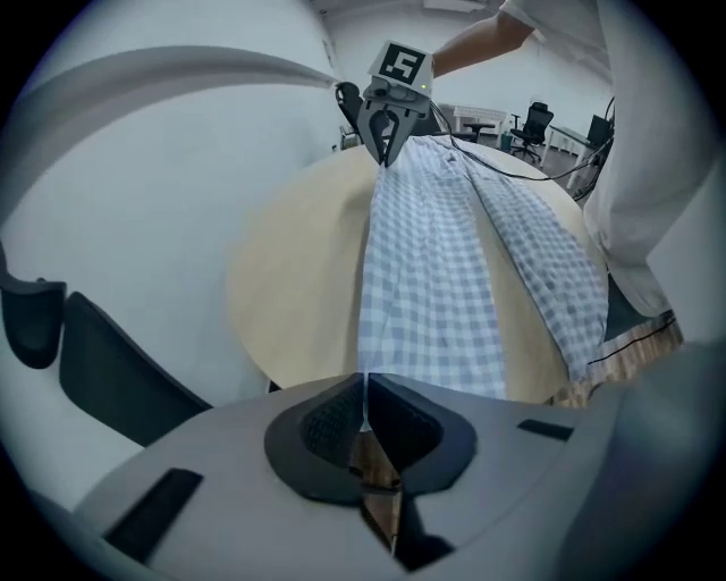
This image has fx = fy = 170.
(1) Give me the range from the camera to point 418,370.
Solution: ~16.1 cm
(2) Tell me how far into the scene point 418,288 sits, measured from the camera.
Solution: ~21.0 cm
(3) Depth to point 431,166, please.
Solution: ~40.6 cm
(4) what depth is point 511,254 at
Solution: ~21.6 cm
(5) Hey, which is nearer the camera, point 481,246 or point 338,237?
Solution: point 481,246
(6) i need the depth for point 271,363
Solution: ~21.1 cm
